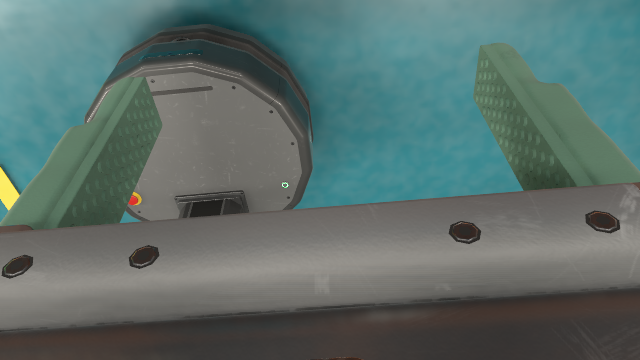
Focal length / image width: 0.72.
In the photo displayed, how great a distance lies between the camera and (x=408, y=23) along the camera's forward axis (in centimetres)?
118.9

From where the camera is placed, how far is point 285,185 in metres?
1.193

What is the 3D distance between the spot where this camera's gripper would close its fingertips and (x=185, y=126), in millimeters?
971

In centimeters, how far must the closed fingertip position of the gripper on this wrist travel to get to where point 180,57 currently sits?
90.7

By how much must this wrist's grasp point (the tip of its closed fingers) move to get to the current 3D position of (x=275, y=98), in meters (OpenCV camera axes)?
(-0.097, -0.150, 0.880)

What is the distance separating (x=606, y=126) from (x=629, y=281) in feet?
5.177

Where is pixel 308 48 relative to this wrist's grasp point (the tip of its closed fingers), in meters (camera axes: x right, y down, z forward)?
(-0.028, -0.313, 1.066)

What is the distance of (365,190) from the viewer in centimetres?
154.5

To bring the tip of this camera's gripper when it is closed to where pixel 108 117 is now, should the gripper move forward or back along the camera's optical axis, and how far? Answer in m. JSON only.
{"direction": "back", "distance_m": 0.025}

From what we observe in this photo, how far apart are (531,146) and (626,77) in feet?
4.765

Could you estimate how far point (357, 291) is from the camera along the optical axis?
6.5cm

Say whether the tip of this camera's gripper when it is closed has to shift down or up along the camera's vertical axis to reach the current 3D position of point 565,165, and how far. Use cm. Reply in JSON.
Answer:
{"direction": "down", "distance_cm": 2.9}

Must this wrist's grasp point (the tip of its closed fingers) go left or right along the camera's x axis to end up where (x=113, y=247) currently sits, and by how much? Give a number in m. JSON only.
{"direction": "left", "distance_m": 0.031}

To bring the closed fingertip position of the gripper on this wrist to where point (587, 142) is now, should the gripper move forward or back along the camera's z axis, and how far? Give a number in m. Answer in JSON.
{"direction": "back", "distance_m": 0.055}

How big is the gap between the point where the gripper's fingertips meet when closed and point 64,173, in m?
0.082

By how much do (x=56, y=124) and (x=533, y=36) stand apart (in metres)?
1.348

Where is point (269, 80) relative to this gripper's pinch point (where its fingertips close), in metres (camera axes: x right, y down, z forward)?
(-0.112, -0.193, 0.896)

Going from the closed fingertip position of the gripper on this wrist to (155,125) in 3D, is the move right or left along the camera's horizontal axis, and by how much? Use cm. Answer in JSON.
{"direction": "left", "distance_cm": 5.5}

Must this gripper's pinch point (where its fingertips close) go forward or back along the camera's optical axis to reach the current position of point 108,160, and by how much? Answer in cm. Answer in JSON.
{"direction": "back", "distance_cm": 3.5}

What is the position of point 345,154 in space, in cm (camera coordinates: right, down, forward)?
(7.9, -7.9, 144.9)
